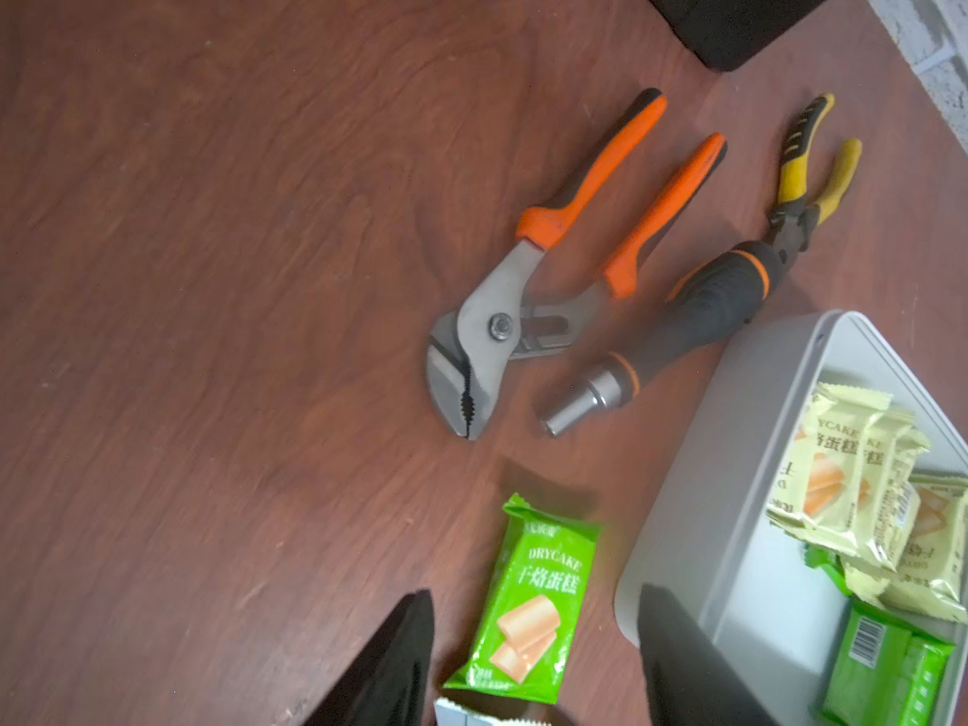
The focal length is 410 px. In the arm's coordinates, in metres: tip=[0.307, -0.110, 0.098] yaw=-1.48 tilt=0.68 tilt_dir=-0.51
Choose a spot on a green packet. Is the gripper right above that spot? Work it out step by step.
Green packet: at (536, 565)
Going straight down, the gripper lands at: (456, 511)
Offset right in the picture ≈ 0.030 m
Offset up in the picture ≈ -0.021 m
Picture right, in the arm's axes = (cos(yaw), sin(yaw)) = (cos(-1.48), sin(-1.48)) = (0.091, -0.996)
Picture up, in the arm's axes = (-sin(yaw), cos(yaw)) = (0.996, 0.091)
Move = offset right × picture right + offset up × picture up = 0.030 × (0.091, -0.996) + (-0.021) × (0.996, 0.091) = (-0.018, -0.032) m
Goal = tip + move = (0.307, -0.110) + (-0.018, -0.032) = (0.289, -0.142) m
Length of the move = √((-0.018)² + (-0.032)²) = 0.037 m
Lined up (within 0.02 m)? 0.037 ≥ 0.02, so no
